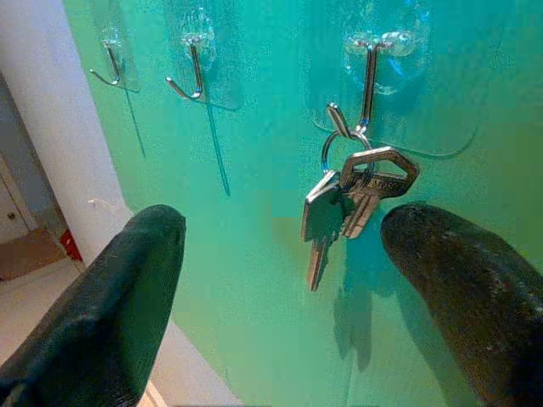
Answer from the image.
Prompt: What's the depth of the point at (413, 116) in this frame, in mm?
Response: It's roughly 91 mm from the lens.

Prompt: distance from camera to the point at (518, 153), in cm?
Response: I'd estimate 7.7 cm.

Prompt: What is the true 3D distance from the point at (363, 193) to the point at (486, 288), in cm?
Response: Around 4.4 cm.

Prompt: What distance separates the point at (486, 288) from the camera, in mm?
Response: 64 mm.

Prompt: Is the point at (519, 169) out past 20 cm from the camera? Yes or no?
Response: No

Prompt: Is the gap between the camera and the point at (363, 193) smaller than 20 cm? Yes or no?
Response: Yes

